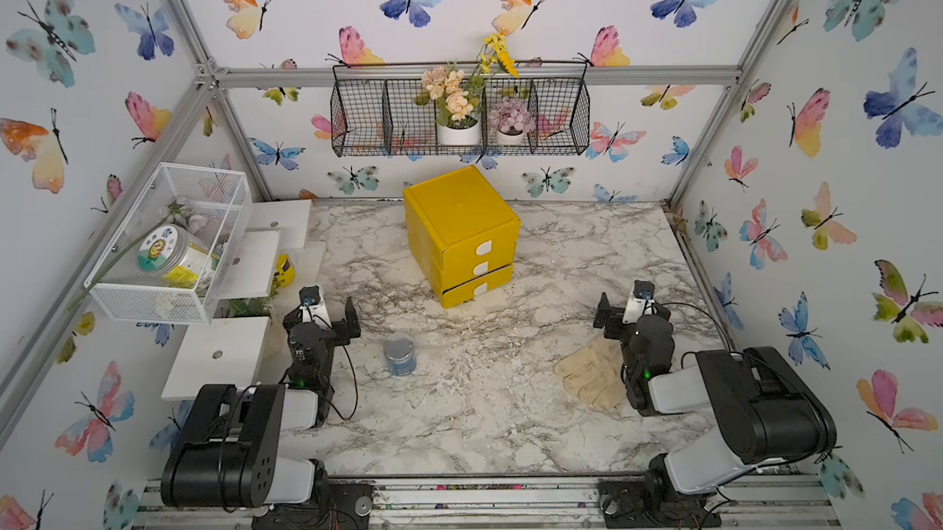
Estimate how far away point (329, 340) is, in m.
0.798
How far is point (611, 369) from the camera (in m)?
0.913
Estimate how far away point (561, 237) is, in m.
1.161
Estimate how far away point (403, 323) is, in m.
0.995
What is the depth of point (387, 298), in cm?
103.8
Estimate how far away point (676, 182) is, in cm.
121.3
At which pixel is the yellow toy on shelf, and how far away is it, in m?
(285, 268), 0.994 m
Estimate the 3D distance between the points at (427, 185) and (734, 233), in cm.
73.8
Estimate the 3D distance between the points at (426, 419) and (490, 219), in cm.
42.8
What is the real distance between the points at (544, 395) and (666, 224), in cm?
63.1
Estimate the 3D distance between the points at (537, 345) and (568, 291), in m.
0.173
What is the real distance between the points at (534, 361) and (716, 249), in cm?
57.9
